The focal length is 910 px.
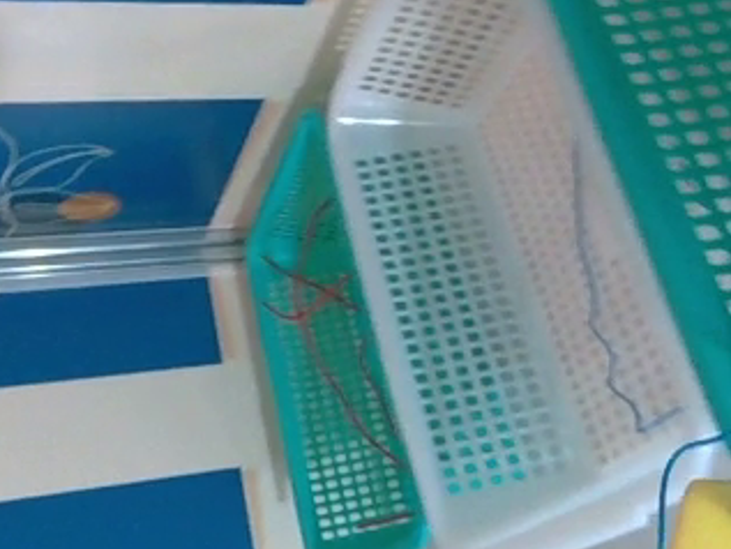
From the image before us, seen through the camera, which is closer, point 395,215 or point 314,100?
point 395,215

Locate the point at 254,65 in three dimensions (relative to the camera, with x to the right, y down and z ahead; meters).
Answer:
(-0.088, -0.166, 0.706)

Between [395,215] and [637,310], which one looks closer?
[637,310]

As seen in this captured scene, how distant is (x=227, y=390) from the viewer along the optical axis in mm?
948

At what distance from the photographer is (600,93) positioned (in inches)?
15.49

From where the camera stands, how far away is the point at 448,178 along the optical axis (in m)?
0.671

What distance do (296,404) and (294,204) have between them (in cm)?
18.7

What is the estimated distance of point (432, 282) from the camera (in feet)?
2.093

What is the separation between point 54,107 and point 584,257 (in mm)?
418

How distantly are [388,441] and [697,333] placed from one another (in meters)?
0.530

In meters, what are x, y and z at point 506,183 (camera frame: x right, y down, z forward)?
(0.098, -0.065, 0.650)

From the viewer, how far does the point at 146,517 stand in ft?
2.861

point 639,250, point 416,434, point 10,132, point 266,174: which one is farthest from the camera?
point 266,174

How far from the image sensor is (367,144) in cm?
67.4

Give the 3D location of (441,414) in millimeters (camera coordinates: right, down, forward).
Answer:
(48, 89, 601)

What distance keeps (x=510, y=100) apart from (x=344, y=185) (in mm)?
131

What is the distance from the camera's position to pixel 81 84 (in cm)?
67.4

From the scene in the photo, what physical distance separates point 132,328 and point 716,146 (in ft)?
2.241

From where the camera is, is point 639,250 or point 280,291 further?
point 280,291

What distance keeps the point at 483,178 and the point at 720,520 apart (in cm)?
58.9

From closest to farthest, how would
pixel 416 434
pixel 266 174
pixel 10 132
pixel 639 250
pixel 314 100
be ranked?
pixel 639 250
pixel 416 434
pixel 10 132
pixel 314 100
pixel 266 174

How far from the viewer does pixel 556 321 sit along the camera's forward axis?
61.1 centimetres

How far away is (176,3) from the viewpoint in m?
0.612
